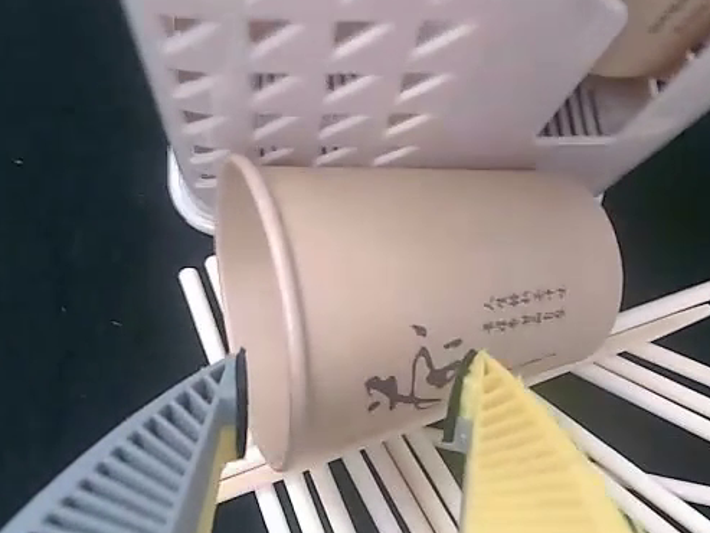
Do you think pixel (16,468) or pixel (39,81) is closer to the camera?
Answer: Closer: pixel (16,468)
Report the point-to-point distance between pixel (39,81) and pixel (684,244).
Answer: It's about 250 millimeters.
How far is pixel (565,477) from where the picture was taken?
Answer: 97 millimeters.
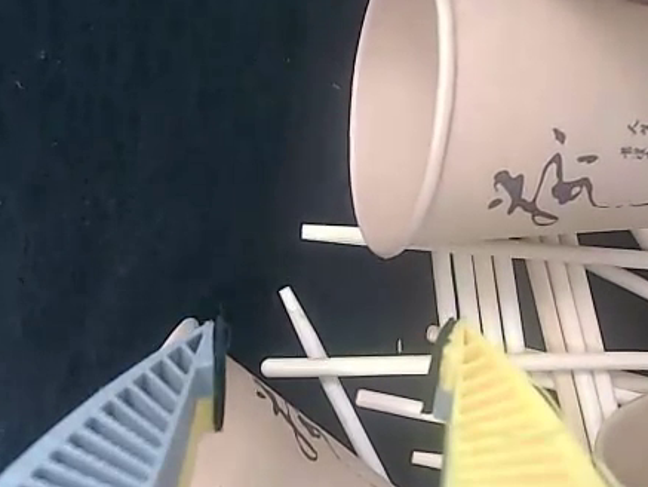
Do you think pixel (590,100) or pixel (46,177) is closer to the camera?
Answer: Closer: pixel (590,100)
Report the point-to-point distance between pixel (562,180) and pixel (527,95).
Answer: It's about 24 millimeters.
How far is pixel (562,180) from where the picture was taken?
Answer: 159 millimeters.
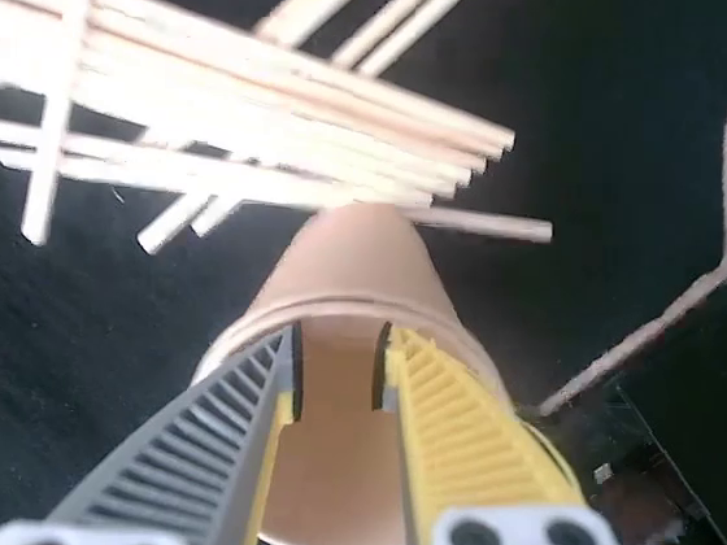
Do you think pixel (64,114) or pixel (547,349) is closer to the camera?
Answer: Closer: pixel (64,114)
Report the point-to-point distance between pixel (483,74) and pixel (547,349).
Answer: It's about 114 millimeters.
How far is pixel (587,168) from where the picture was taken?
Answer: 214 millimeters.
